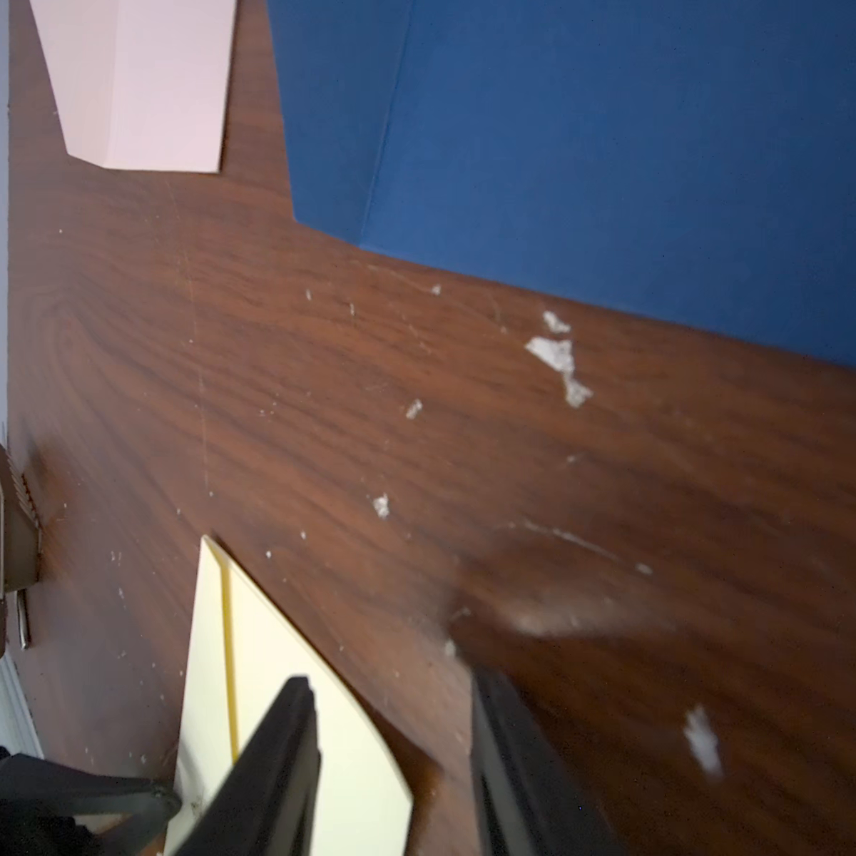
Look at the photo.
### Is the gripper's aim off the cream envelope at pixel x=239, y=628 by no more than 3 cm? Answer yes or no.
no

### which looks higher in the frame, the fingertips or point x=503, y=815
the fingertips

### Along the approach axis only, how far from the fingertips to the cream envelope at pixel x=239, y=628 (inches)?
2 in

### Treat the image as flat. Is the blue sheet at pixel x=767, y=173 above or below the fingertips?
above

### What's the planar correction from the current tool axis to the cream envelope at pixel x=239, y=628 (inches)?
left 2 in, then down 2 in

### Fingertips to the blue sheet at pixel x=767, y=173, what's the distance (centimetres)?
10 cm

